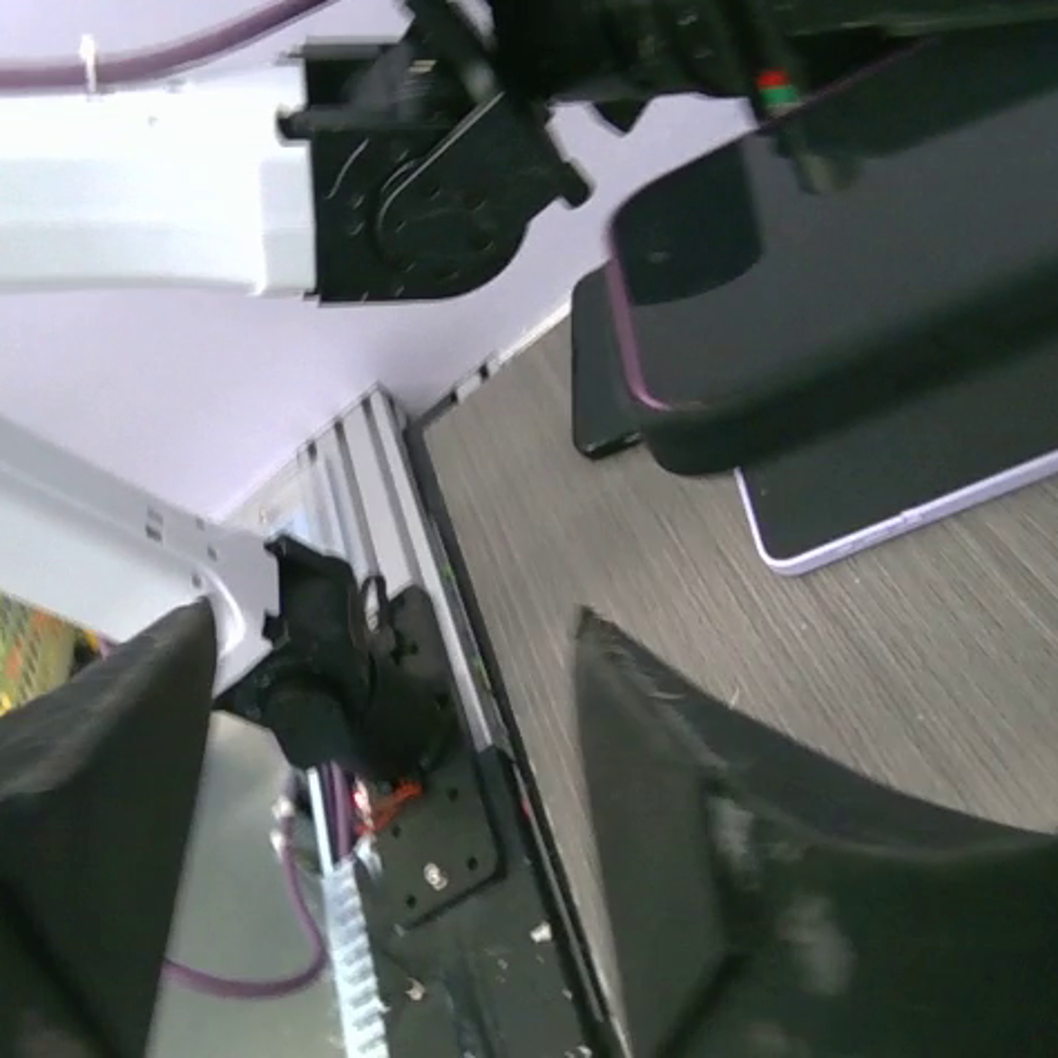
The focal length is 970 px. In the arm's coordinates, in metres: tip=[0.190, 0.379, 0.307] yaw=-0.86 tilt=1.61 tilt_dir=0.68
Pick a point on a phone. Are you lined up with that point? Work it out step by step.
Phone: pixel (1032, 416)
Where the gripper would land if it went straight down: (968, 1034)
Gap right in the image: about 0.107 m
Gap up in the image: about 0.209 m
Image right, in the arm's axes = (cos(yaw), sin(yaw)) = (cos(-0.86), sin(-0.86)) = (0.652, -0.758)
Image up, in the arm's axes = (-sin(yaw), cos(yaw)) = (0.758, 0.652)
Move = gap right * image right + gap up * image up = 0.107 * (0.652, -0.758) + 0.209 * (0.758, 0.652) = (0.228, 0.055) m
New position = tip + move = (0.190, 0.379) + (0.228, 0.055) = (0.418, 0.434) m
Length of the move = sqrt(0.228^2 + 0.055^2) = 0.235 m
Lined up (within 0.02 m)? 0.235 >= 0.02, so no
